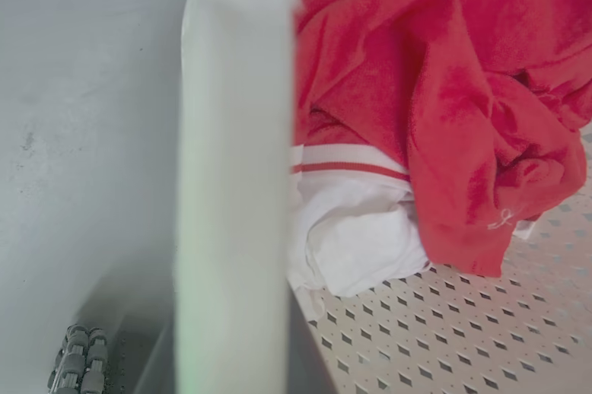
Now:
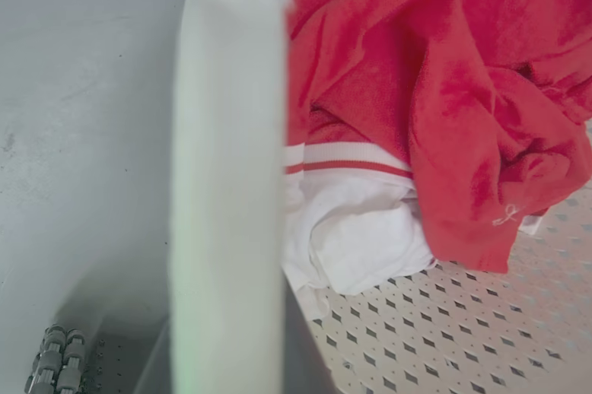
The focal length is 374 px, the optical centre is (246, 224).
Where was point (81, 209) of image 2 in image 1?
[100, 208]
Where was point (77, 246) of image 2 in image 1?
[97, 245]
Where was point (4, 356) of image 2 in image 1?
[26, 352]
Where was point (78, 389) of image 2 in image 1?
[102, 392]
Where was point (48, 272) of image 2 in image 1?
[68, 271]
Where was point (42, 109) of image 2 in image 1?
[60, 107]
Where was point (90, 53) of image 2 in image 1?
[108, 48]
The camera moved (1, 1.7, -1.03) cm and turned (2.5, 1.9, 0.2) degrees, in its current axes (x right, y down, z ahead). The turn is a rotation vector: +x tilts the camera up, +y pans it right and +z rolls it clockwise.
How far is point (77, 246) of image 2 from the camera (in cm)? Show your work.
In image 1: (97, 245)
Lens distortion: small
With the camera's turn undone = (97, 245) rotated by (-2.5, -1.9, -0.2) degrees = (82, 262)
Disparity in y = 262 − 246 = 16 px
Pixels from centre = 262 − 224 = 38 px
Depth = (focal length × move down − pixels from centre × move ahead) ÷ disparity = (374 × 1.7 − 38 × (-1.03)) ÷ 16 = (635.8 − (-39.14)) ÷ 16 = 674.94 ÷ 16 = 42.2 cm
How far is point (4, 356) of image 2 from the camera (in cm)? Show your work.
In image 1: (26, 352)
Lens distortion: small
With the camera's turn undone = (26, 352) rotated by (-2.5, -1.9, -0.2) degrees = (6, 374)
Disparity in y = 374 − 356 = 18 px
Pixels from centre = 374 − 224 = 150 px
Depth = (focal length × move down − pixels from centre × move ahead) ÷ disparity = (374 × 1.7 − 150 × (-1.03)) ÷ 18 = (635.8 − (-154.5)) ÷ 18 = 790.3 ÷ 18 = 43.9 cm
